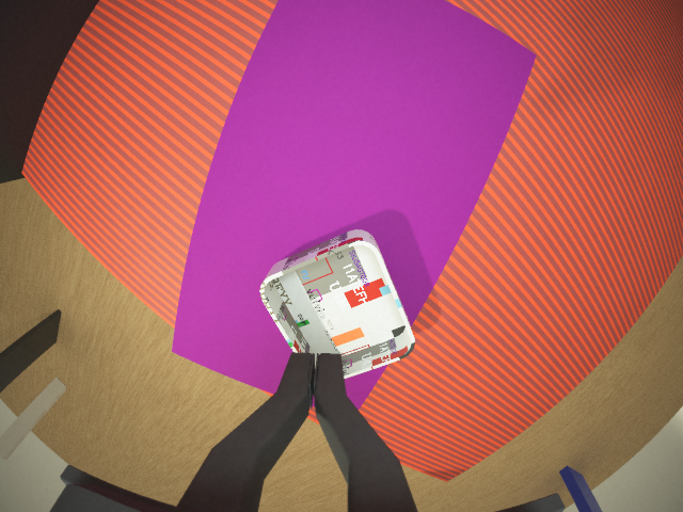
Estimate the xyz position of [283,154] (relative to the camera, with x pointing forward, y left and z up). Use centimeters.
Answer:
(30.6, 5.9, 10.4)

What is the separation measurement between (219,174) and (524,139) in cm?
33.9

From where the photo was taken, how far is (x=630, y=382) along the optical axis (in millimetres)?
1566

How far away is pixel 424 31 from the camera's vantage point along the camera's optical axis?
10.21 inches

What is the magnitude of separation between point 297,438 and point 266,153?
1.807 meters

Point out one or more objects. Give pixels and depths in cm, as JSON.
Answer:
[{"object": "tray", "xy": [339, 303], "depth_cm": 35.6}]

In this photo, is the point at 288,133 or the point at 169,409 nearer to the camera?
the point at 288,133

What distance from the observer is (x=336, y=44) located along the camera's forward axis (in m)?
0.267

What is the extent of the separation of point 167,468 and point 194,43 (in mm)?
2873

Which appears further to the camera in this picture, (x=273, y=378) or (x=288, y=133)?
(x=273, y=378)

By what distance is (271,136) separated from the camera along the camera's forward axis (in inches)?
11.80

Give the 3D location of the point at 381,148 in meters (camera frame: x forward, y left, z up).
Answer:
(0.303, -0.040, 0.108)

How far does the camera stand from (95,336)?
4.786 feet

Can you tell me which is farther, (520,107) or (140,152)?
(140,152)

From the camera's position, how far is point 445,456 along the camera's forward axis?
1.512ft

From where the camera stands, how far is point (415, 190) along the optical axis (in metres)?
0.316

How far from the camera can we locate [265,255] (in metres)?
0.342

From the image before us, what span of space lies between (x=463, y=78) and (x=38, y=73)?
0.536 m
